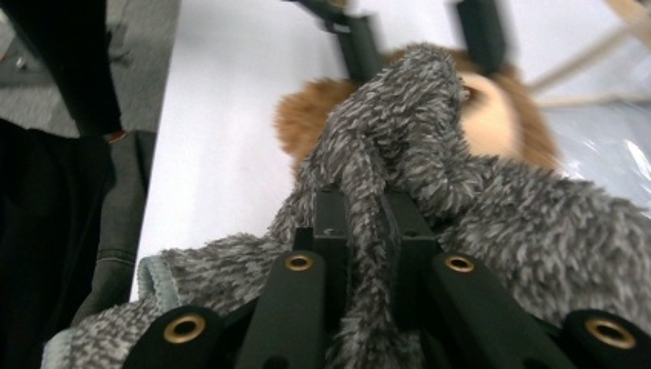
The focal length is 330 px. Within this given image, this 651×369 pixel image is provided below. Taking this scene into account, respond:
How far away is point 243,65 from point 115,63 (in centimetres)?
115.4

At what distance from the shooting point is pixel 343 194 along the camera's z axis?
9.2 cm

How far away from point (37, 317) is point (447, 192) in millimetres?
289

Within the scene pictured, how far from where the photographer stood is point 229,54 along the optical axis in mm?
301

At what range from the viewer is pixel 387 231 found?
0.079 metres

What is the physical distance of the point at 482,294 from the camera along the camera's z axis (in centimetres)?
5.9

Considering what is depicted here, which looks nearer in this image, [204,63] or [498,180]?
[498,180]

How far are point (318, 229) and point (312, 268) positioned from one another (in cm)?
1.1

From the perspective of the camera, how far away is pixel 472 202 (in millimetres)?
90

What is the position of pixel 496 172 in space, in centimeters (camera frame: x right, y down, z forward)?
(4.7, -0.3, 9.2)

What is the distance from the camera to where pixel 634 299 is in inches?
2.86

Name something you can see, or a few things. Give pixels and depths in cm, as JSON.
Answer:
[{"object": "cloth", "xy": [430, 139], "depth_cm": 9.3}]

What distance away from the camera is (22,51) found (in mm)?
1142

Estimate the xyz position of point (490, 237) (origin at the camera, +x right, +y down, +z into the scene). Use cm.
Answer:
(4.2, 1.3, 8.4)

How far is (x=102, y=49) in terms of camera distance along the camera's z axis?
0.394 metres

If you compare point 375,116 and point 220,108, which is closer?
point 375,116

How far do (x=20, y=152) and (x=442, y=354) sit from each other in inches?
14.26

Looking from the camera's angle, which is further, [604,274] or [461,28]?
[461,28]
